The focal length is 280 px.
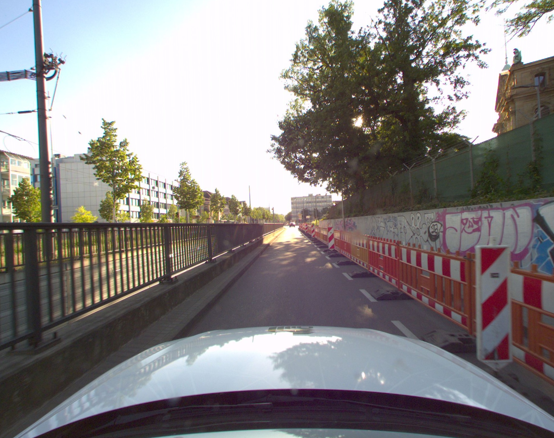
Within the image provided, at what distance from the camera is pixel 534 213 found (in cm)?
521

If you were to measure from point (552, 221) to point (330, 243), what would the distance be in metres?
8.59

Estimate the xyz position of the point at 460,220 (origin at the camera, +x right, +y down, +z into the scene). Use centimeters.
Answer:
(514, 5, 755)

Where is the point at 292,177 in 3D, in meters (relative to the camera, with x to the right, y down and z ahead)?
(1.85, -4.79, 32.52)

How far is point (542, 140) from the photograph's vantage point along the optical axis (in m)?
6.70

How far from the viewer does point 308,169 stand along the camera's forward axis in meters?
31.4

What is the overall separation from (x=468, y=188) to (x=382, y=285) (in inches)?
241

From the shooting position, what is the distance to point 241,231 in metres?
12.0

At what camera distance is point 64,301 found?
262cm

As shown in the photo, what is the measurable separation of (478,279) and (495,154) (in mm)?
8034

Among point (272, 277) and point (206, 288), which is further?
point (272, 277)

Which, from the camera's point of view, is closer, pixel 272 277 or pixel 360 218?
pixel 272 277

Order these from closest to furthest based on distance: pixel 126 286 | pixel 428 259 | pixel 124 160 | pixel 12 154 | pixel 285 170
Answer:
1. pixel 126 286
2. pixel 428 259
3. pixel 124 160
4. pixel 285 170
5. pixel 12 154

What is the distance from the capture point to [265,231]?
75.0 feet

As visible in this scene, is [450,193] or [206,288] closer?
[206,288]

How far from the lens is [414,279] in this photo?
475cm

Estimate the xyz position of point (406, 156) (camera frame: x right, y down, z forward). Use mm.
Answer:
(8894, -4197, 18642)

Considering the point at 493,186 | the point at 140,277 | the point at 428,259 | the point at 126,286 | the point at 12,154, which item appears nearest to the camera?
the point at 126,286

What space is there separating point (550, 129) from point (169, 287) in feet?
30.1

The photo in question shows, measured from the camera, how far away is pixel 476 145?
357 inches

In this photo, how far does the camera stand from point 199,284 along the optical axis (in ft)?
18.8

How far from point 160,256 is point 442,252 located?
8.18 m

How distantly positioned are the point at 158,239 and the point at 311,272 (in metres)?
5.00
